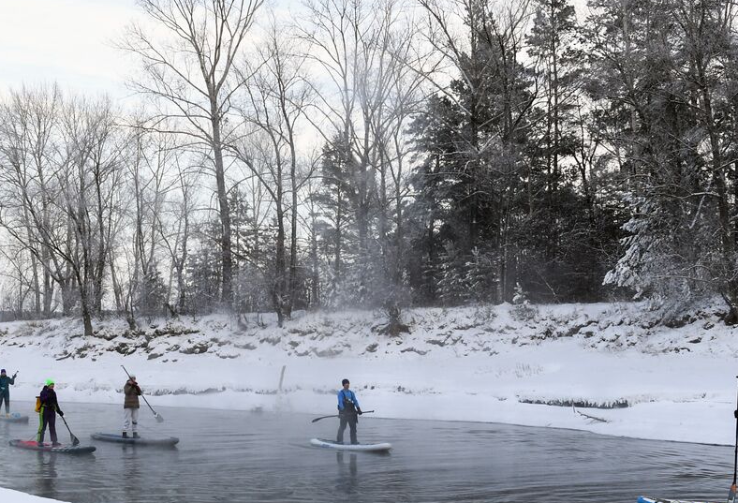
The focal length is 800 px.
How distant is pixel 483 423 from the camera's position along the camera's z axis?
24592mm

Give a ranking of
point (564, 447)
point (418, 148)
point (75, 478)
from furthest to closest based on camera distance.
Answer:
point (418, 148)
point (564, 447)
point (75, 478)

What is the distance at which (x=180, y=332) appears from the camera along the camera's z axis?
39.9 m

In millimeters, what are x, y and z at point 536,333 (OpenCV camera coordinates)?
(6676, 3314, 31712)

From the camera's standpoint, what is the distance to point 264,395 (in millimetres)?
31554

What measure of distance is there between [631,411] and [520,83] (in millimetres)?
22509

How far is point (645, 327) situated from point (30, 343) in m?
31.9

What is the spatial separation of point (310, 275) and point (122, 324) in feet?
34.7

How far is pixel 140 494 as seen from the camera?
13.3 metres

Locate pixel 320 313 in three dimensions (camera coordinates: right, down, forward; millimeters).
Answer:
(-2364, 3051, 38831)

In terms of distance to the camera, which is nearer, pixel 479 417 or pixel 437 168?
pixel 479 417

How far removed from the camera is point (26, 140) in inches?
1831

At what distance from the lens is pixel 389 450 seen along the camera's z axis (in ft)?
61.6

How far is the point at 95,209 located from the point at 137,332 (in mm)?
9577

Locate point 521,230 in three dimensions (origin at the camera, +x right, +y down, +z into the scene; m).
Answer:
(7.03, -0.92, 37.02)

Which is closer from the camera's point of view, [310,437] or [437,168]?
[310,437]

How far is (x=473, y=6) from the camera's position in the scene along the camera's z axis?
39127mm

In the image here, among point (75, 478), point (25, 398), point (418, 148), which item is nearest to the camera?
point (75, 478)

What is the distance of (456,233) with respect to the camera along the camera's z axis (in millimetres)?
42072

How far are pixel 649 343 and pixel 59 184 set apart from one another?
3311cm

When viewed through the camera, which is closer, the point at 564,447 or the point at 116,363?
the point at 564,447

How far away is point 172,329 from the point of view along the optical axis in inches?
1584

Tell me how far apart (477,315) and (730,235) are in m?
10.3
